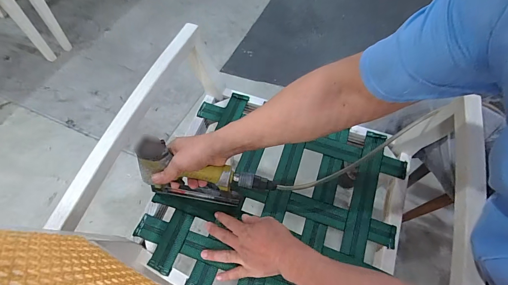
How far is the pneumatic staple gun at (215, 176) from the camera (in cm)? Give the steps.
Edges: (140, 139), (275, 189)
Actual size ≈ 27.1 cm
Size in the image = √((275 - 140)² + (189 - 139)²) = 144 px
Focal length ≈ 290 px
Depth = focal length × actual size / size in the image = 290 × 27.1 / 144 = 54.6 cm
